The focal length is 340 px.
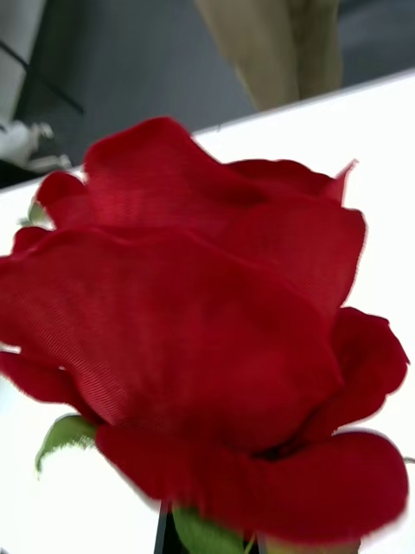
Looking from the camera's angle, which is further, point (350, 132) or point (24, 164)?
point (24, 164)

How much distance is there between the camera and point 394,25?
1136mm

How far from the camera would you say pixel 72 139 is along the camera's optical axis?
2.01 metres

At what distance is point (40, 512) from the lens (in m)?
0.47

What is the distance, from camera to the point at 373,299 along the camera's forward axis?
12.73 inches

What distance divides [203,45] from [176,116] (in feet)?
1.24

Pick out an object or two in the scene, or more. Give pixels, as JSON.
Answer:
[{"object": "green sepal", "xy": [60, 432]}, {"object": "red bloom", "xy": [198, 346]}]

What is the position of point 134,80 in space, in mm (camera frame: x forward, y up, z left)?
(1835, 1079, 374)

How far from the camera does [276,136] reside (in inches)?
16.62

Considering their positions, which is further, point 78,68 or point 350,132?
point 78,68

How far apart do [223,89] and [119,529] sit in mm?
1569

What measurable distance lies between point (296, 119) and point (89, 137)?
1.79 metres

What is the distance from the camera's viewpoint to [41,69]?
2426 mm

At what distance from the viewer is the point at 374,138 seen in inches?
14.15

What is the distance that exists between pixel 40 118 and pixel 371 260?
8.347 ft

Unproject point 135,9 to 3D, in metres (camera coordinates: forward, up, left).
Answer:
(2.000, 1.597, 0.404)

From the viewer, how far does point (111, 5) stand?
2.15 meters

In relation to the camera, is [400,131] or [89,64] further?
[89,64]
